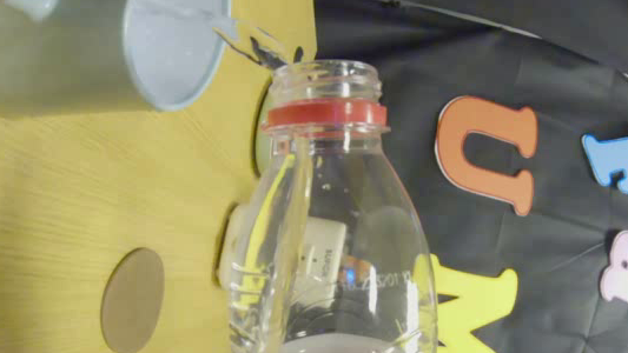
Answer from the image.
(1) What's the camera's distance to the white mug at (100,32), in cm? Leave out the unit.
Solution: 9.9
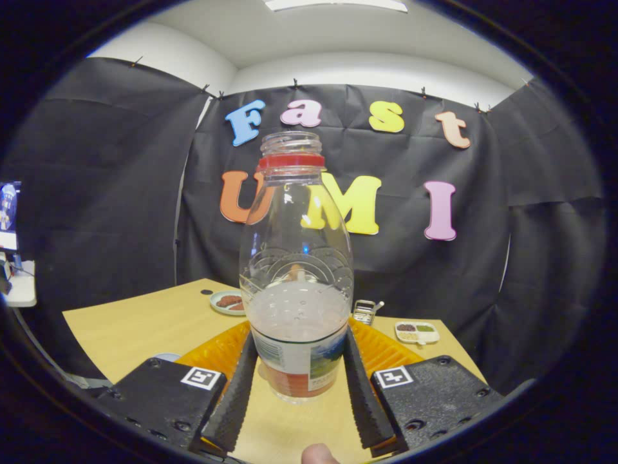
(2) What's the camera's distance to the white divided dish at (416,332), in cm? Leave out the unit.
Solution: 54.2
